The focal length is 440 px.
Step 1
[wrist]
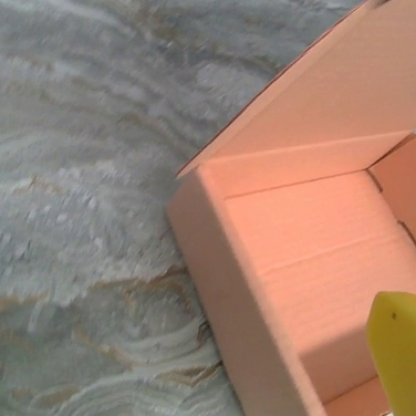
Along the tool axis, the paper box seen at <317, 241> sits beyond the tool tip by 0.12 meters.
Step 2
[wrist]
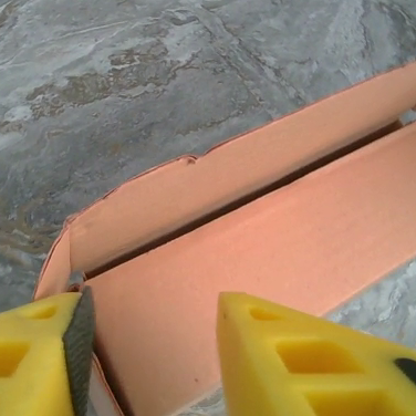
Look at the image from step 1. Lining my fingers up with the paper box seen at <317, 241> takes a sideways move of 0.09 meters to the right.
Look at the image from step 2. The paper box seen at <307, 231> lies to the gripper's right.
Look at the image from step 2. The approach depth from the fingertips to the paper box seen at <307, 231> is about 0.04 meters.
